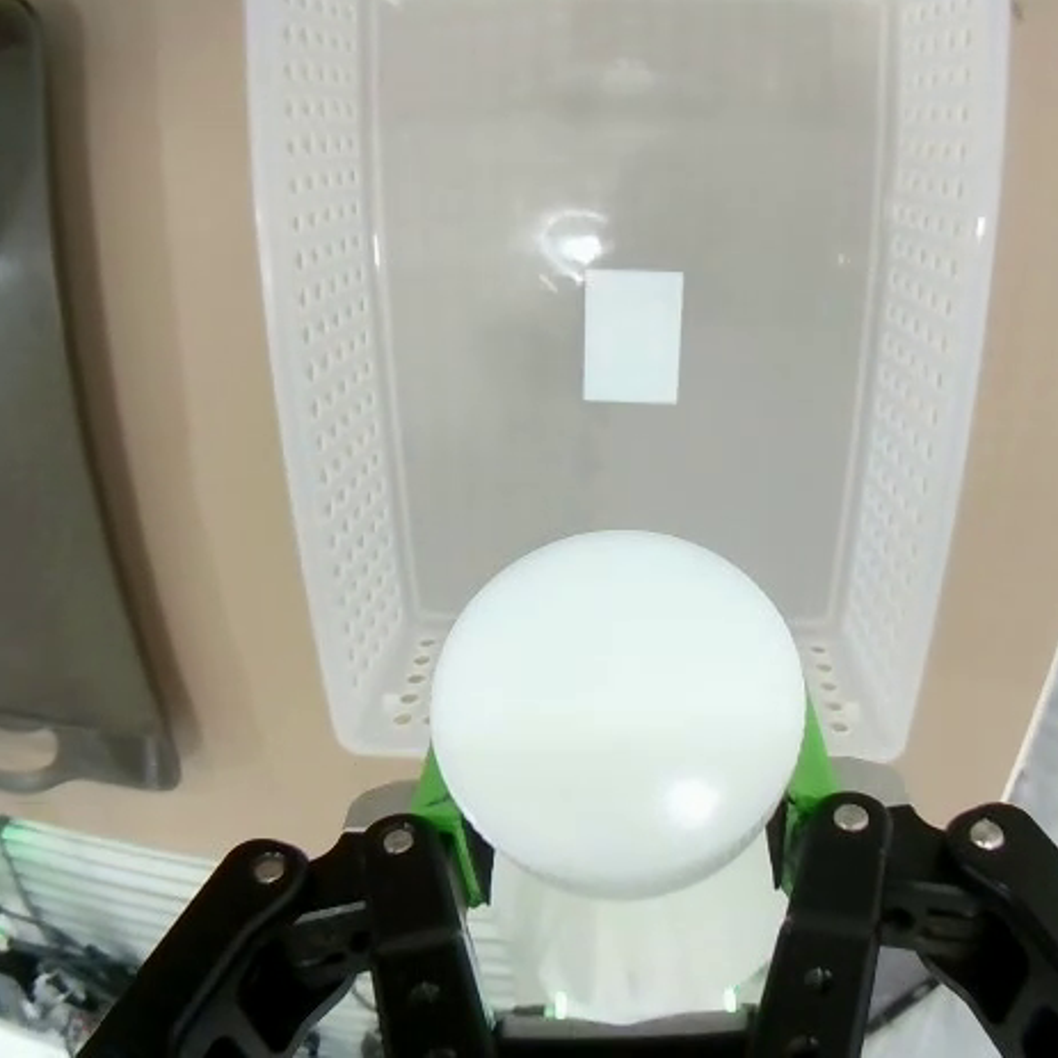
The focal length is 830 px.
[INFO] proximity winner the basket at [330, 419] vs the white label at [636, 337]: basket
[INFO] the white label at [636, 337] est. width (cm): 3.5
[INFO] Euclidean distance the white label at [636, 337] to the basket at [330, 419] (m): 0.114
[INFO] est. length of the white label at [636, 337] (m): 0.050
